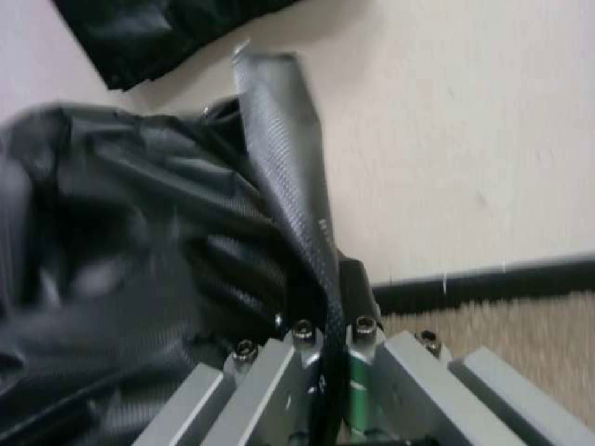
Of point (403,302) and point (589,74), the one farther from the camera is point (403,302).
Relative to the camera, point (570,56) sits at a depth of 28.0cm.
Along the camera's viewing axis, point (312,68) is 34.0cm out.
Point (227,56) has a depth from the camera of 35.3cm.
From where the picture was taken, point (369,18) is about 30.0cm away.
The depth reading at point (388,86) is 33.1cm.
